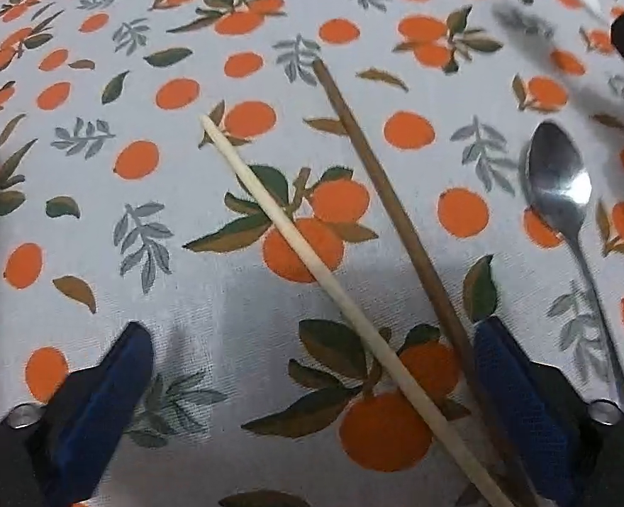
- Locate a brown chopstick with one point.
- (413,244)
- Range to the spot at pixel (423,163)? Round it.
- Roughly 16 cm.
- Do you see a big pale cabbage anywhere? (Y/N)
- N
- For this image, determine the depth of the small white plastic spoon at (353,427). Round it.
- No small white plastic spoon in view, so I can't say.
